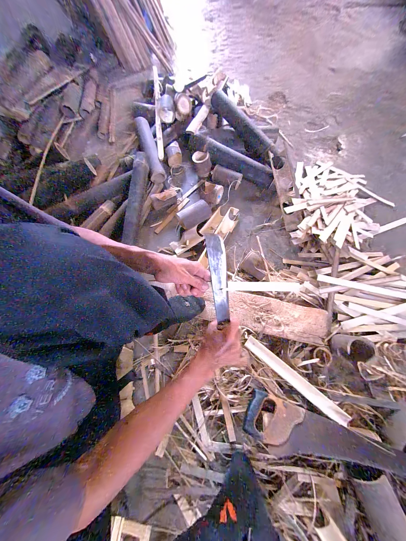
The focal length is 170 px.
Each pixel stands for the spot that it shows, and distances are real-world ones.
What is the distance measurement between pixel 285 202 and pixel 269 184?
11.1 centimetres

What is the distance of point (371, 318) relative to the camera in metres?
0.578

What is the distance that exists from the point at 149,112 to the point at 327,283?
1.236 metres

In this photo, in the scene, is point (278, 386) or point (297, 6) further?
point (297, 6)

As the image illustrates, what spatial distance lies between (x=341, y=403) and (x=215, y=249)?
59.5cm

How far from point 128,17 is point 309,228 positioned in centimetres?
176.8

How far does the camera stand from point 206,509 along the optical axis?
17.66 inches

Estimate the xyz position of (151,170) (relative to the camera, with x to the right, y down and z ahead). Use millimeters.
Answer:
(-232, -453, 779)

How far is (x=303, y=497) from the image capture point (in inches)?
17.60

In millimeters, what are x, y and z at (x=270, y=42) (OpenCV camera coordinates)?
(524, -1764, 1339)

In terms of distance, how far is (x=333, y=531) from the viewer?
1.359 feet

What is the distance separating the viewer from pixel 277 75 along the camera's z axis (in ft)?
4.524

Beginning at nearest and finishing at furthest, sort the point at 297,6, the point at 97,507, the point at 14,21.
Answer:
the point at 97,507
the point at 14,21
the point at 297,6

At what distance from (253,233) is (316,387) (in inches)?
22.32

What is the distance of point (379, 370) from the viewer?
54.1 cm

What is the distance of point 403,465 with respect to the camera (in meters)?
0.398

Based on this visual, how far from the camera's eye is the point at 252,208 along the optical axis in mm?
776

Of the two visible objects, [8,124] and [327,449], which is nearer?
[327,449]

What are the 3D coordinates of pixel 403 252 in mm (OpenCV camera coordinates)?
(860, -79, 742)

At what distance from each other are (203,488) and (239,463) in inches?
4.40

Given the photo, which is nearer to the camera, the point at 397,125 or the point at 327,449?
the point at 327,449

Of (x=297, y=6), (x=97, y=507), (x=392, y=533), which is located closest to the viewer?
(x=97, y=507)

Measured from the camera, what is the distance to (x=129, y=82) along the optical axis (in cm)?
106.1
